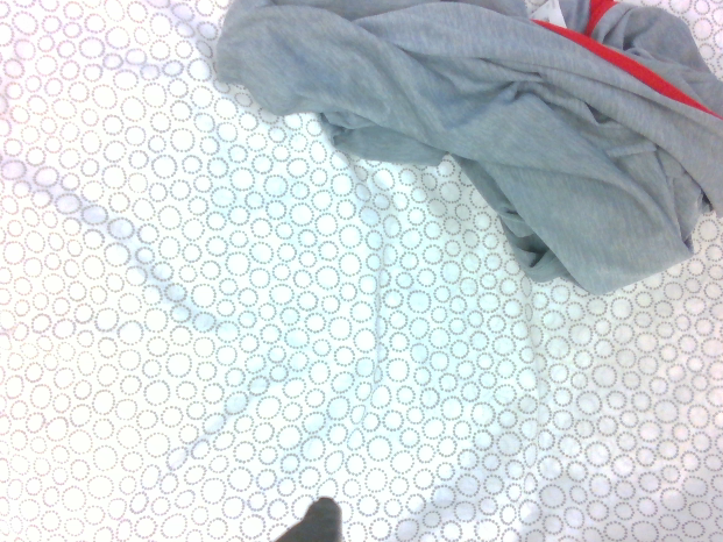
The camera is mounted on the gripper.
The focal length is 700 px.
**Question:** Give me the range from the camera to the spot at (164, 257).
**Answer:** 496 millimeters

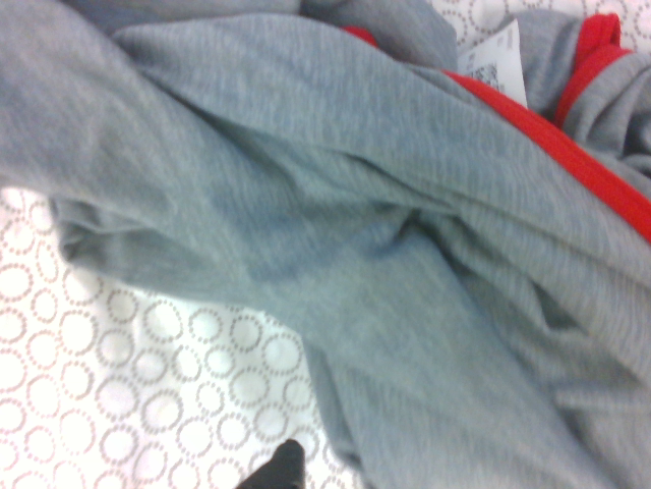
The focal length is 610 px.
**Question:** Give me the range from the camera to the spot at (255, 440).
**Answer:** 252 millimeters

